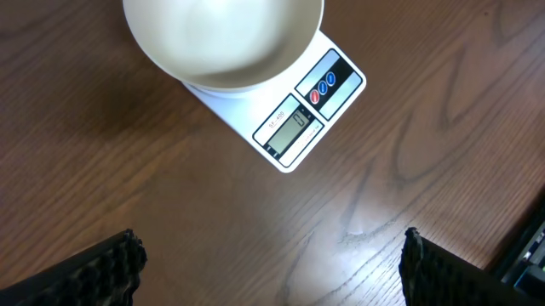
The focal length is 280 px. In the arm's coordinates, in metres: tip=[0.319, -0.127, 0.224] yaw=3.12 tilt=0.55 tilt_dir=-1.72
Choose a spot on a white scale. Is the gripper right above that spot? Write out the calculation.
White scale: pixel (283, 115)
Going straight down, the gripper lands at: (258, 199)
Offset right in the image ≈ 0.026 m
Offset up in the image ≈ 0.097 m
Image right, in the arm's axes = (cos(yaw), sin(yaw)) = (cos(3.12), sin(3.12)) = (-1.000, 0.022)
Image up, in the arm's axes = (-sin(yaw), cos(yaw)) = (-0.022, -1.000)
Move = offset right × image right + offset up × image up = 0.026 × (-1.000, 0.022) + 0.097 × (-0.022, -1.000) = (-0.028, -0.096) m
New position = tip + move = (0.319, -0.127) + (-0.028, -0.096) = (0.291, -0.223) m
Length of the move = √((-0.028)² + (-0.096)²) = 0.100 m
Lined up (within 0.02 m)? 0.100 ≥ 0.02, so no
